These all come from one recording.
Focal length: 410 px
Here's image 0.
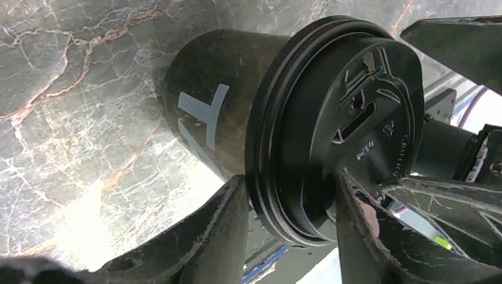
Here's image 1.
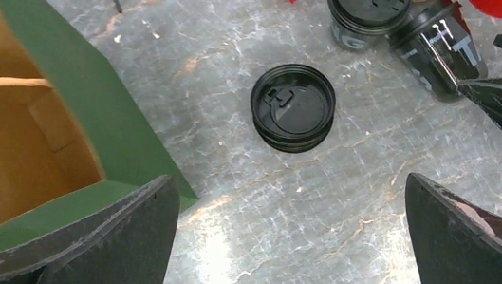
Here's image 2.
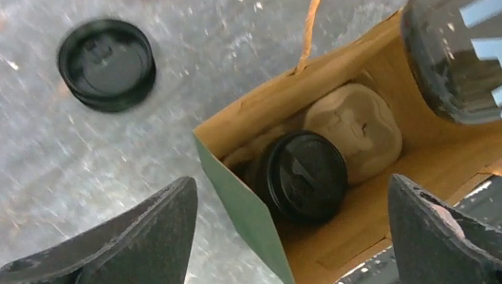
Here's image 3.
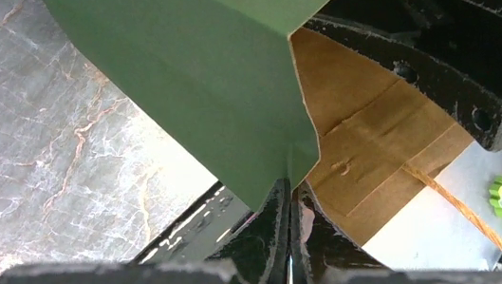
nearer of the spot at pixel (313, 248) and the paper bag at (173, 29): the spot at pixel (313, 248)
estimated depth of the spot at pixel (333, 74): 21.4 cm
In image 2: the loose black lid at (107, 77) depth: 44.5 cm
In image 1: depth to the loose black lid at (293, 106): 45.2 cm
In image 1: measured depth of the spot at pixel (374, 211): 46.6 cm
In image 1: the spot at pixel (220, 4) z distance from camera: 52.2 cm
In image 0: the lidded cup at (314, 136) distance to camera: 12.9 cm
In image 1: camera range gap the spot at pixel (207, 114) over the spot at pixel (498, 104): 14.8 cm
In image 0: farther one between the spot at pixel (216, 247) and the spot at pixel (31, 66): the spot at pixel (31, 66)
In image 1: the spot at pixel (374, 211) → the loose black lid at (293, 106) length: 15.5 cm
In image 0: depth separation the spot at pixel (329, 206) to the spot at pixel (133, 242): 8.8 cm
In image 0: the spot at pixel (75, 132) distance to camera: 18.7 cm
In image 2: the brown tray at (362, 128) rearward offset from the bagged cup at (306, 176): 9.7 cm
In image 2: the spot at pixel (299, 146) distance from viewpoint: 37.2 cm
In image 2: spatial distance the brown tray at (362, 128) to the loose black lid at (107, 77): 28.5 cm
